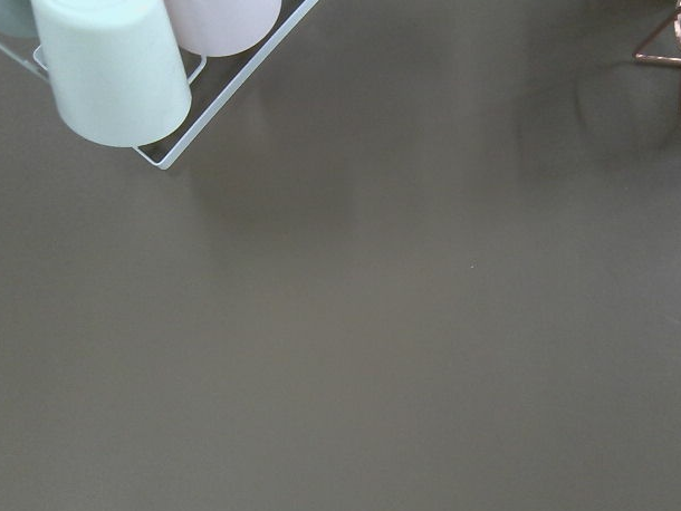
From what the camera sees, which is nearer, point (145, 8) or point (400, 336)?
point (145, 8)

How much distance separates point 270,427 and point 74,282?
180 millimetres

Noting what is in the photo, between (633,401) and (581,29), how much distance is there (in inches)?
10.99

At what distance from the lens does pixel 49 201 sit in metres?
0.390

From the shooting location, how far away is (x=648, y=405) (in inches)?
14.58

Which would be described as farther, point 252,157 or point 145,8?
point 252,157

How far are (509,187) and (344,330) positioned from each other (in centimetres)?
16.2

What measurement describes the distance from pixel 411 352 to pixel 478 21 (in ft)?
0.836

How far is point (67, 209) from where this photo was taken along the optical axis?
0.389 metres

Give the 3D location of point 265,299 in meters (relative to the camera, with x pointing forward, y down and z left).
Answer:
(0.383, 0.033, 0.056)

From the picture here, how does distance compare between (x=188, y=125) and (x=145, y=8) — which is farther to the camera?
(x=188, y=125)

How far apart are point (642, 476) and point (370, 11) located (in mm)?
397

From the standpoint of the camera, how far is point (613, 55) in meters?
0.391

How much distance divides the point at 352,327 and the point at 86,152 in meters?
0.239

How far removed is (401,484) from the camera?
369mm

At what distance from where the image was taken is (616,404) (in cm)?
37.1

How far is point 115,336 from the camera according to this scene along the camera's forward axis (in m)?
0.381

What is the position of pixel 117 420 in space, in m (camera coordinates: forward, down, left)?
(0.376, 0.120, 0.162)

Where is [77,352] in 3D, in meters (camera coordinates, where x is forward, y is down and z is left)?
(0.380, 0.071, 0.192)

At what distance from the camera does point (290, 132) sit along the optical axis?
39.3 cm

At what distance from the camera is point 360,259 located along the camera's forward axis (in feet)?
1.259
